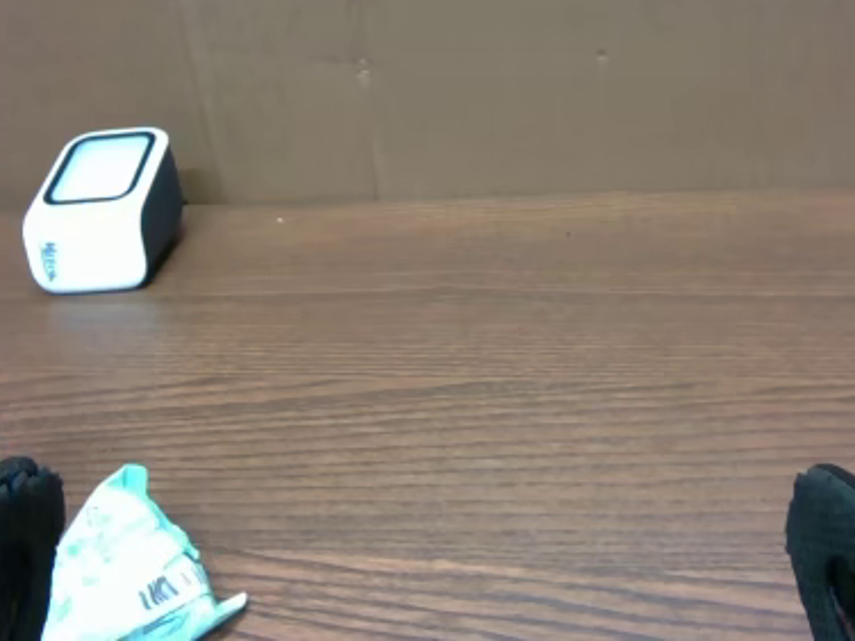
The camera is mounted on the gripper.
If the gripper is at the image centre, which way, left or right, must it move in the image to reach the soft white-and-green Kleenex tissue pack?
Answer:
left
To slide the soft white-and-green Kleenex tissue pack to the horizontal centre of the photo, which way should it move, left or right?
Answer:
right
